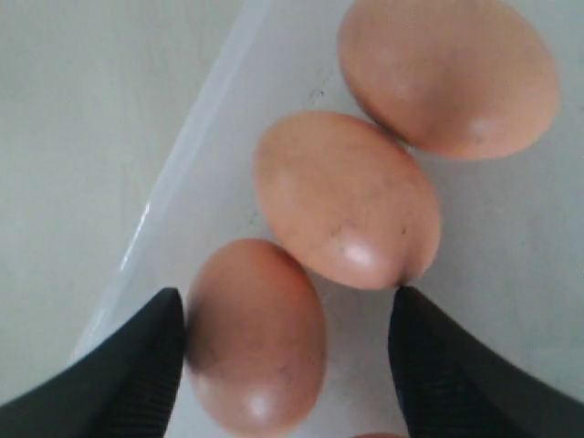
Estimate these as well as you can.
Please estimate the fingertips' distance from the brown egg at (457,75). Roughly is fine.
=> approx. 73 mm
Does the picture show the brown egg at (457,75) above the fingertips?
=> yes
